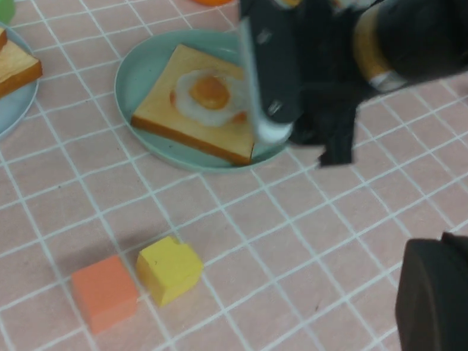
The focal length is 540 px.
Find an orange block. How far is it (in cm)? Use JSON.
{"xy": [104, 292], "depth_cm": 36.5}
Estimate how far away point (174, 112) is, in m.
0.488
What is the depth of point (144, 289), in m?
0.413
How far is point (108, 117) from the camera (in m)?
0.514
